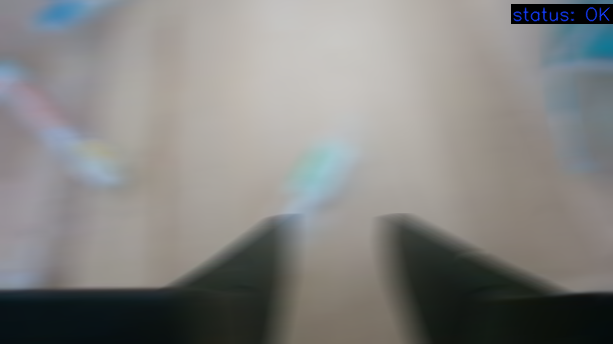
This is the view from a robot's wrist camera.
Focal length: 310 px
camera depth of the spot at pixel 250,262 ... 6.9 centimeters.
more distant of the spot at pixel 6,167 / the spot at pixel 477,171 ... The spot at pixel 6,167.
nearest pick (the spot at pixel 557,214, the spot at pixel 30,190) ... The spot at pixel 557,214.
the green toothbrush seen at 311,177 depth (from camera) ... 14.4 centimeters.
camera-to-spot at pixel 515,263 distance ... 12.5 centimeters.
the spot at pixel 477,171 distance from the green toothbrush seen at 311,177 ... 7.6 centimeters.
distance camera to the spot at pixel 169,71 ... 19.6 centimeters.
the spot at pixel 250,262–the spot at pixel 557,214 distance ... 13.3 centimeters.
